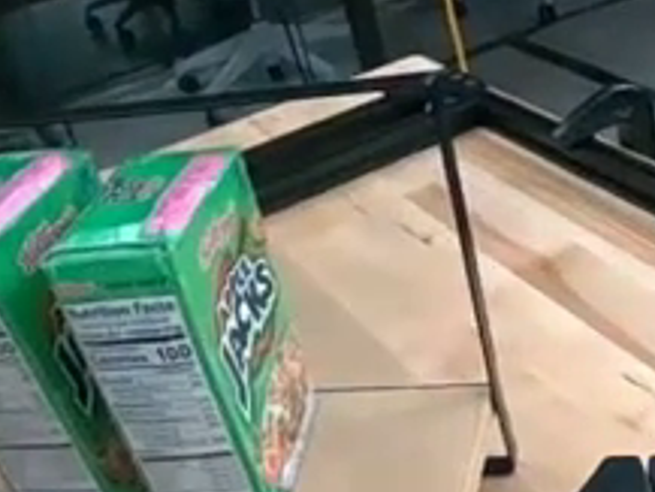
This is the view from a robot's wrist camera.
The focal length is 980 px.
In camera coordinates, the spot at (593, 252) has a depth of 0.557 m.
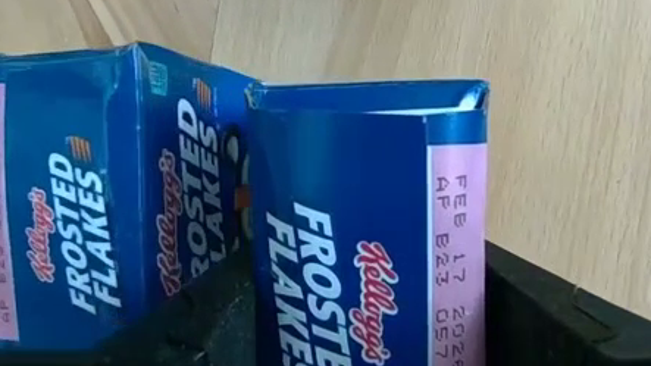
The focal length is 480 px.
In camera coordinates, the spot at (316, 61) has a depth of 0.204 m.
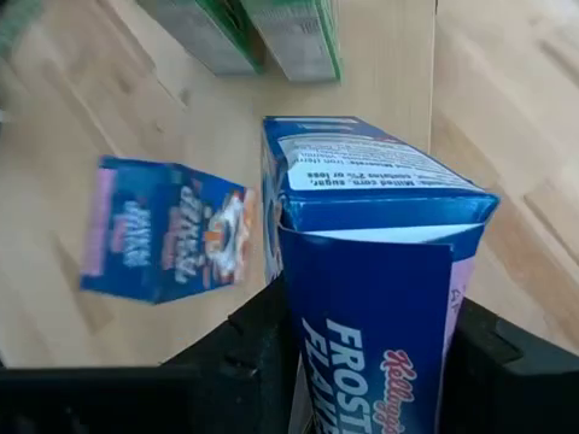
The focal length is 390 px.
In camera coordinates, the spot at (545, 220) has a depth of 0.298 m.
